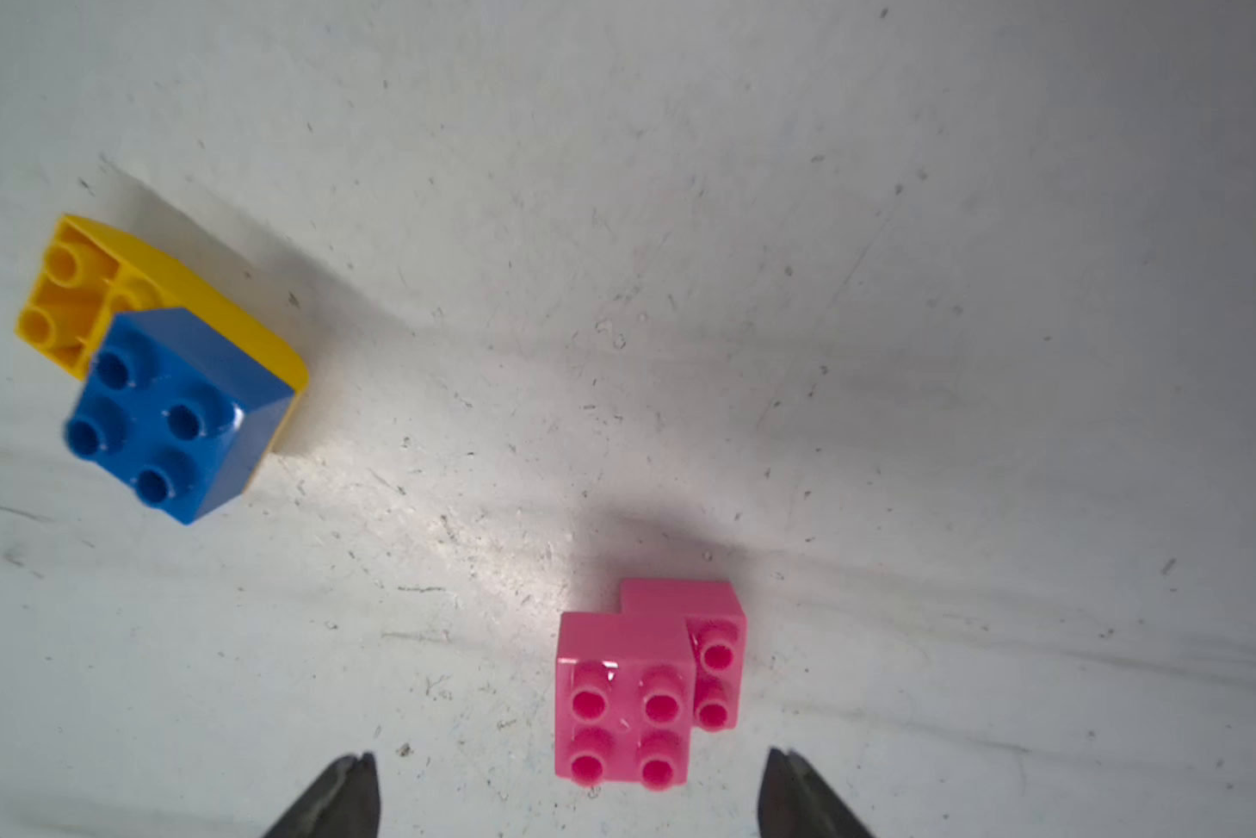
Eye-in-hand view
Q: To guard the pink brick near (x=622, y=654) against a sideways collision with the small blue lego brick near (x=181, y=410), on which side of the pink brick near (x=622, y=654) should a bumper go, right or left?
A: Left.
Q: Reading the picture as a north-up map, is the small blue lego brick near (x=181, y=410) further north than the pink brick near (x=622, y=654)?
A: Yes.
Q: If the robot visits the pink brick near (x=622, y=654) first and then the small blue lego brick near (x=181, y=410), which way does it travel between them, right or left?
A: Left.
